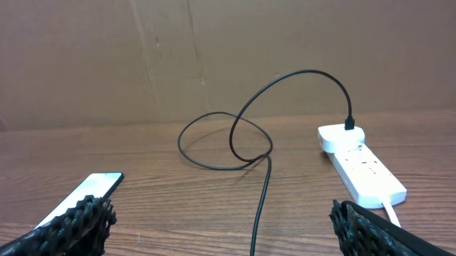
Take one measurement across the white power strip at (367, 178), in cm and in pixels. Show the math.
True span: about 17.5 cm
Opposite edges: (329, 126), (396, 217)
Span in pixels = sqrt((396 - 329)^2 + (217 - 126)^2) = 113 px
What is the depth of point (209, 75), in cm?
60.6
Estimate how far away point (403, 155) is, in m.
0.40
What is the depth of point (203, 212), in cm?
34.2
